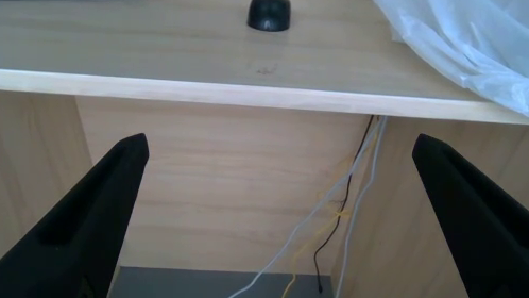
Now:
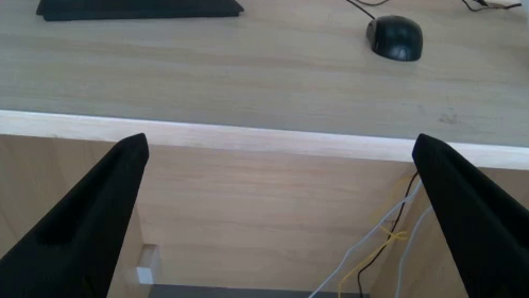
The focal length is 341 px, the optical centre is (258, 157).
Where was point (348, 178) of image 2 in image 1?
[295, 159]
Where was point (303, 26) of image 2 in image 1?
[194, 3]
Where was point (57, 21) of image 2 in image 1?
out of view
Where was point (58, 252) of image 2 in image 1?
on the gripper
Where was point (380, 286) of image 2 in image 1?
[338, 267]
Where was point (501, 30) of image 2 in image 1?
hidden
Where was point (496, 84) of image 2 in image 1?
[338, 47]
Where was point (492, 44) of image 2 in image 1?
[373, 19]
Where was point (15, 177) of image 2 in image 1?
out of view
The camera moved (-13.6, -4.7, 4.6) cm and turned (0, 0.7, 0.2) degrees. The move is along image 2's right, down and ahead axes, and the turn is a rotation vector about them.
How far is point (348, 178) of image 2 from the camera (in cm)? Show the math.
In image 1: (295, 159)
Lens distortion: small
Corrected for the turn = (295, 159) rotated by (0, -0.7, -0.2) degrees = (291, 159)
Parallax in x = 291 - 348 = -57 px
Pixels from centre = 291 - 258 = 33 px
Depth = (focal length * move right - pixels from centre * move ahead) / parallax = (341 * (-13.6) - 33 * 4.6) / (-57) = (-4637.6 - 151.8) / (-57) = -4789.4 / (-57) = 84.0 cm
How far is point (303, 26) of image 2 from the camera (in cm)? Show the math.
In image 1: (194, 3)
Lens distortion: small
Corrected for the turn = (194, 3) rotated by (0, -0.7, -0.2) degrees = (189, 3)
Parallax in x = 189 - 303 = -114 px
Pixels from centre = 189 - 258 = -69 px
Depth = (focal length * move right - pixels from centre * move ahead) / parallax = (341 * (-13.6) - (-69) * 4.6) / (-114) = (-4637.6 - (-317.4)) / (-114) = -4320.2 / (-114) = 37.9 cm
